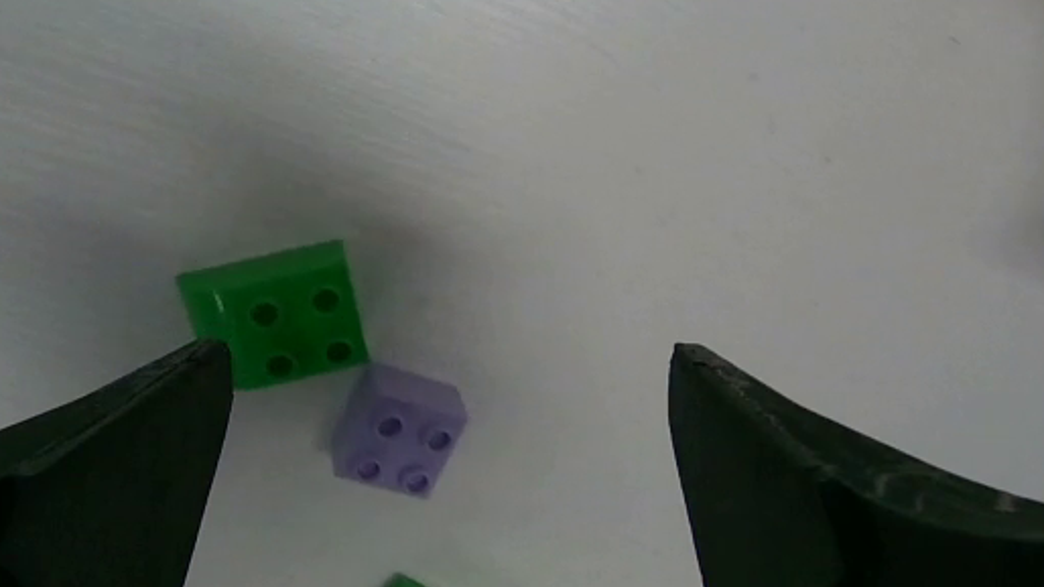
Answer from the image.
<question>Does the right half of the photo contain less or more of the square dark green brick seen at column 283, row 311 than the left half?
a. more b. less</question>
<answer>b. less</answer>
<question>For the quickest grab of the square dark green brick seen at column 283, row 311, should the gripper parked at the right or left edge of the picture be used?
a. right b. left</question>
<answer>b. left</answer>
